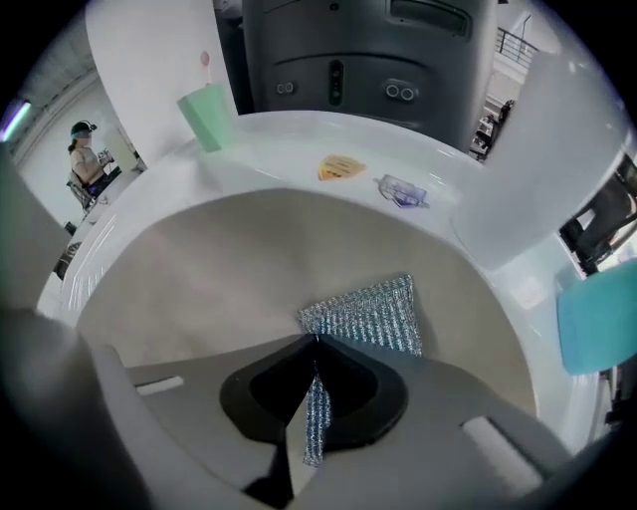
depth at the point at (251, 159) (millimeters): 144
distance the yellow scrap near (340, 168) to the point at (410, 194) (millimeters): 61
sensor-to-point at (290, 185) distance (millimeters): 115
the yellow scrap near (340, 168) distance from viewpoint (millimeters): 117
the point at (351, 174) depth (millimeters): 112
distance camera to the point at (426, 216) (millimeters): 90
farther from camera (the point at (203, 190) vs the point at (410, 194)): point at (203, 190)
